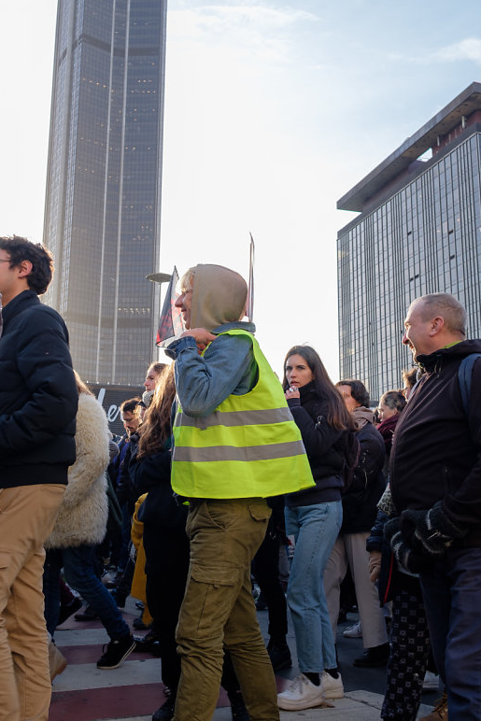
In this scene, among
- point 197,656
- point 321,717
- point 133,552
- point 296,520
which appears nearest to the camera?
point 197,656

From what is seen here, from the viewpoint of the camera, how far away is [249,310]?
1911 cm

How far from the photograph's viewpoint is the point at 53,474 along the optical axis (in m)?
2.91

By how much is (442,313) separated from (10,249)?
202 cm

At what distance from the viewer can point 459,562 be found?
2723 mm

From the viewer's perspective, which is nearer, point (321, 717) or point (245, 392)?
point (245, 392)

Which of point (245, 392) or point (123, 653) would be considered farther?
point (123, 653)

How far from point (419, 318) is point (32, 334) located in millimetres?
1704

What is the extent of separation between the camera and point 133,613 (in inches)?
282

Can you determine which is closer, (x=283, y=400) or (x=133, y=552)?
(x=283, y=400)

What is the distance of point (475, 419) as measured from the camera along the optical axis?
2759mm

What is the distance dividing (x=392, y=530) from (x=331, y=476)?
1.40 m

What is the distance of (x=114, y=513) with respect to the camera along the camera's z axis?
548cm

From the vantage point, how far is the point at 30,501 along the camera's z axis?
280cm

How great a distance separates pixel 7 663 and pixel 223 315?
168 centimetres

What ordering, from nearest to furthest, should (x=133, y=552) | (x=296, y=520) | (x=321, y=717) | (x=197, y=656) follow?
(x=197, y=656) → (x=321, y=717) → (x=296, y=520) → (x=133, y=552)

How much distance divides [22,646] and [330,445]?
2.32m

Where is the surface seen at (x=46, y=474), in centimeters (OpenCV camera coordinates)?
(-80, 47, 287)

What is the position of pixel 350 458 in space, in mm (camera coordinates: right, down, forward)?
(756, 672, 4858)

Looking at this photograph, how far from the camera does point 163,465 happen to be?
407cm

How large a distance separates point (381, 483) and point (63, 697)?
3010 millimetres

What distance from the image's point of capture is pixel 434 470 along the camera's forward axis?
2889 mm

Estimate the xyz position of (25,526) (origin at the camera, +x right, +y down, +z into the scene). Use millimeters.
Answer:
(-861, 665, 2777)
